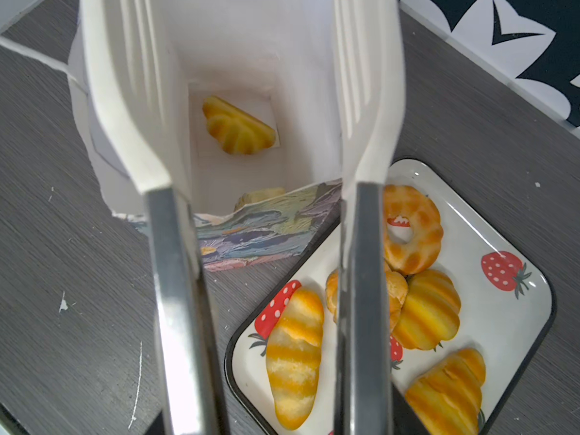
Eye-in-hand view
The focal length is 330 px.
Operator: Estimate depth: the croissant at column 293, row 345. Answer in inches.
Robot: I'd estimate 13.4 inches.
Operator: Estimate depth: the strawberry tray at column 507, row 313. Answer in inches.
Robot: I'd estimate 15.9 inches.
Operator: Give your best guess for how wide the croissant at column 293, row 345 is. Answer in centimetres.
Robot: 5.9 centimetres wide.
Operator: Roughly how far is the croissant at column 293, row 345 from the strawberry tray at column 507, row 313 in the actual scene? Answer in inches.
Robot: Looks like 10.8 inches.
